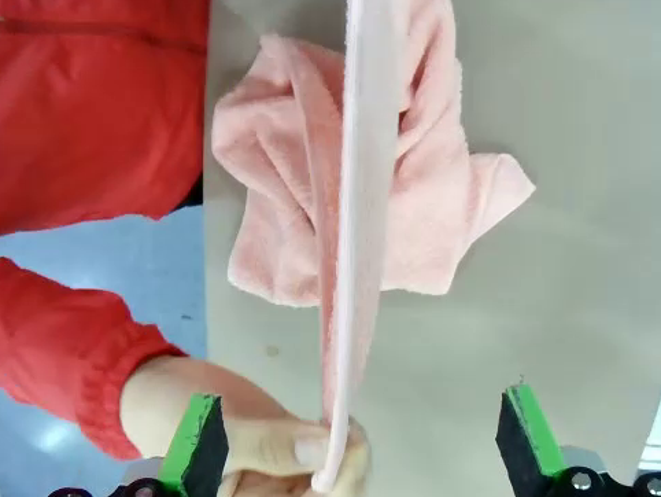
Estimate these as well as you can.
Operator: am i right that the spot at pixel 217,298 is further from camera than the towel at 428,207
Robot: yes
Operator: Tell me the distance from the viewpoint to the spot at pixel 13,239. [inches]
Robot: Depth: 84.4 in.
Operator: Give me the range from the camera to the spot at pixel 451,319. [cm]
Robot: I'd say 55.9 cm.
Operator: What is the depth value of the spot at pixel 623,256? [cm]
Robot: Somewhere near 47.8 cm.
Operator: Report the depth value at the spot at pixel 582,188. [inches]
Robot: Estimated at 19.0 in.
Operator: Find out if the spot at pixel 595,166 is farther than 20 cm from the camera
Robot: yes
